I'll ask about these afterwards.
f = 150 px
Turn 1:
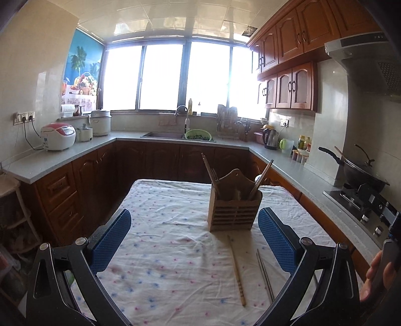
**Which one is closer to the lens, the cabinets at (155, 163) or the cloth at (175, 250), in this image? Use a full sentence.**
Comparing the cabinets at (155, 163) and the cloth at (175, 250), the smaller distance from the camera belongs to the cloth.

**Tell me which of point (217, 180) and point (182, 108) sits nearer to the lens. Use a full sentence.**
Comparing point (217, 180) with point (182, 108), the nearer to the camera is point (217, 180).

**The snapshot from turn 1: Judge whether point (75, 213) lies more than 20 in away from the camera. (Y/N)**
Y

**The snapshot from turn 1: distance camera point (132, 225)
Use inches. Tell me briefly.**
The camera is separated from point (132, 225) by 16.9 in.

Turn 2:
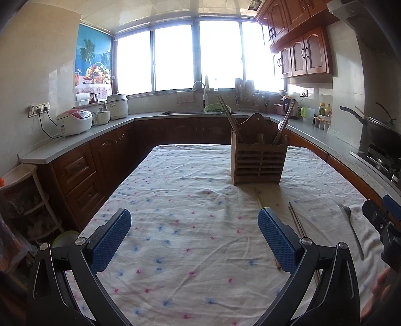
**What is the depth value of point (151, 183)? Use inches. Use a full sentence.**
As far as I can tell, point (151, 183) is 16.7 in from the camera.

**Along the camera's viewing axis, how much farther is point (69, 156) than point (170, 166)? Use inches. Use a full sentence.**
Subtracting the depth of point (170, 166) from that of point (69, 156) gives 8.5 in.

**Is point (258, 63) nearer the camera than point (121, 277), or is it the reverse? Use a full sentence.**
Out of point (258, 63) and point (121, 277), closest to the camera is point (121, 277).

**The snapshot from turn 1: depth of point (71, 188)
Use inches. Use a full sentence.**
The estimated depth of point (71, 188) from the camera is 33.5 in.

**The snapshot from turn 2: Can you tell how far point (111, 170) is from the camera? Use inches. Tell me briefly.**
Measured from the camera, point (111, 170) is 48.0 in away.

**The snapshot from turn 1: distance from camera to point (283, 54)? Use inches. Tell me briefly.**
The camera depth at point (283, 54) is 38.0 in.

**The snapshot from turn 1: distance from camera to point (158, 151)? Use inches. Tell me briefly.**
Point (158, 151) appears at a camera distance of 61.6 in.

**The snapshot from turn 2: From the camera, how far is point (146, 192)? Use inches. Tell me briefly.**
From the lens, point (146, 192) is about 15.1 in away.

